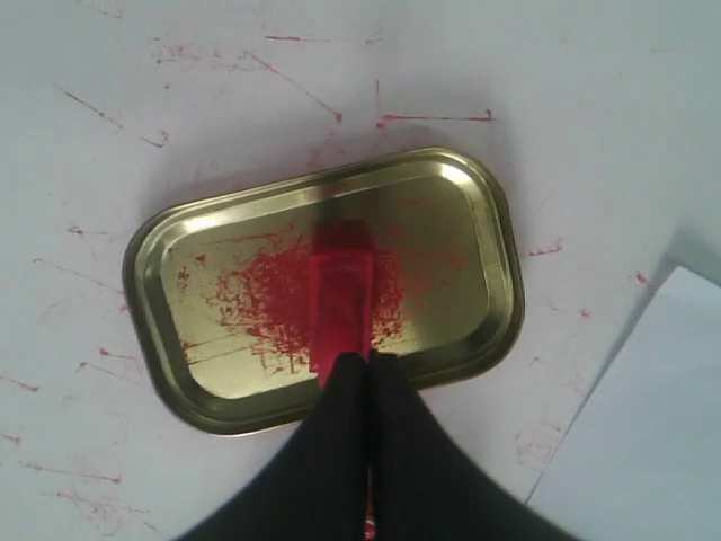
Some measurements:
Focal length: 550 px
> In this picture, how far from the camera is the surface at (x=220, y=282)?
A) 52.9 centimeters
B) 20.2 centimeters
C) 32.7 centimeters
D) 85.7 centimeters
B
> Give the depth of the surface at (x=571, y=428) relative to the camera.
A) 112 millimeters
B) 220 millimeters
B
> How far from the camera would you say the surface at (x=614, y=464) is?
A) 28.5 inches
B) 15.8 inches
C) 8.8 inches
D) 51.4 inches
C
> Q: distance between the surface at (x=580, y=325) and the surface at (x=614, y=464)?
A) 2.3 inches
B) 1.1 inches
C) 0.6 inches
A
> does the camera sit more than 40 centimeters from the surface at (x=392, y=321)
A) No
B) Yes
A
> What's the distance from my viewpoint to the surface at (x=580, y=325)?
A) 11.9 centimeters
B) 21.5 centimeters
B
